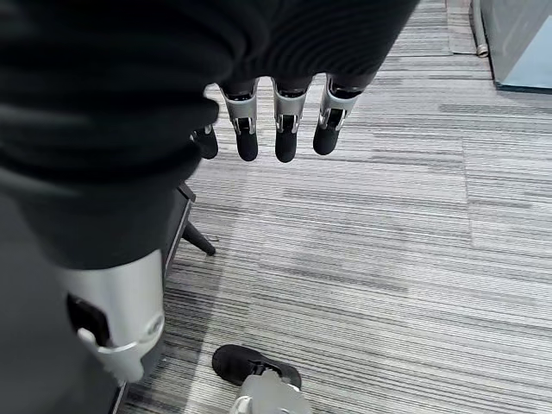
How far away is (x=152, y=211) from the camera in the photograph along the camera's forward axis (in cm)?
6.2

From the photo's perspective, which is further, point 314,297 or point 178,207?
point 314,297

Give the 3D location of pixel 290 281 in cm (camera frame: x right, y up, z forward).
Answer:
(6.1, -14.0, 62.2)

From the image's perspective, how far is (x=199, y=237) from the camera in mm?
596

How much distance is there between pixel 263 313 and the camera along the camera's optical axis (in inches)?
23.78

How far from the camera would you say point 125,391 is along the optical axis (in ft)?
1.17

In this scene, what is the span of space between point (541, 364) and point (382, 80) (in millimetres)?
773

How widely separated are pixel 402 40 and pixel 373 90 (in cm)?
21.9

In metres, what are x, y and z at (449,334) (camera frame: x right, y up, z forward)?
(0.362, -0.221, 0.532)

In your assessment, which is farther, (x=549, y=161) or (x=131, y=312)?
(x=549, y=161)

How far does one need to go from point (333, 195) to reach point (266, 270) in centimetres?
25.5

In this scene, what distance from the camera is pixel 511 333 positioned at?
1.694 feet

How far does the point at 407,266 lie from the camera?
1.941ft

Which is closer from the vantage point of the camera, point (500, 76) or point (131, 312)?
point (131, 312)

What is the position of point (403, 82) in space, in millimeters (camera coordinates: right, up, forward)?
(408, 405, 799)

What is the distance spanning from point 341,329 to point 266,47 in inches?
23.15

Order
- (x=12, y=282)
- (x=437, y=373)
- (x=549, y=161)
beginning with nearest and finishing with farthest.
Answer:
1. (x=12, y=282)
2. (x=437, y=373)
3. (x=549, y=161)

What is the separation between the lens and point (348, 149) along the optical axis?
0.74 meters

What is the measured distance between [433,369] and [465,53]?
0.85 m

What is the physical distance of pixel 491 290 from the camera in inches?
21.64

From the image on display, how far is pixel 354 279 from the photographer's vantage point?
0.60 m

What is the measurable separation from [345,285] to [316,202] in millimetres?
214

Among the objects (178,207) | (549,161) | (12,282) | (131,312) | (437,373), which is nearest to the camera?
(131,312)
